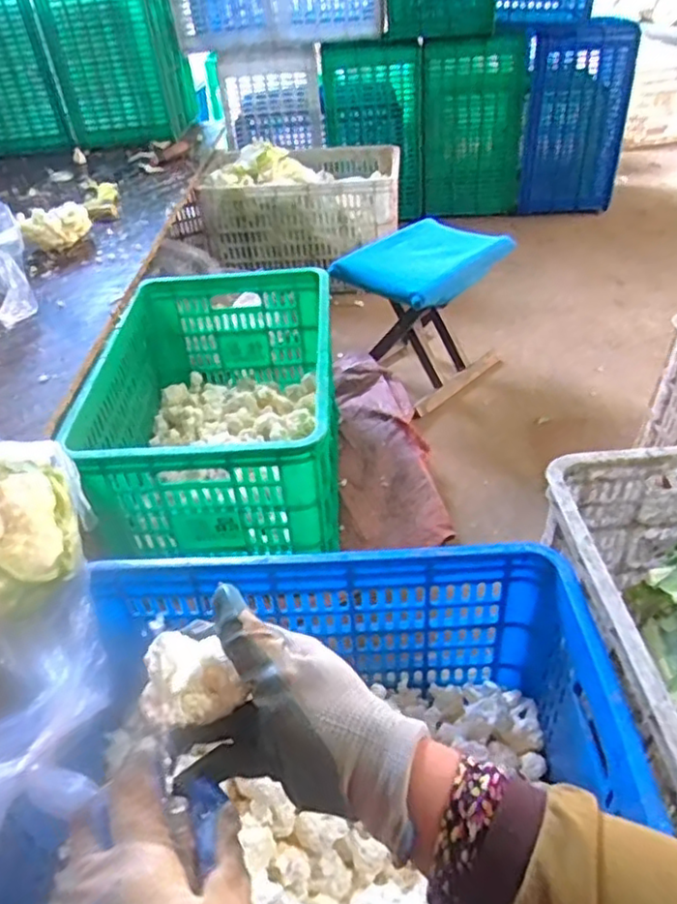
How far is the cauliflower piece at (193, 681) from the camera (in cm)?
37.2
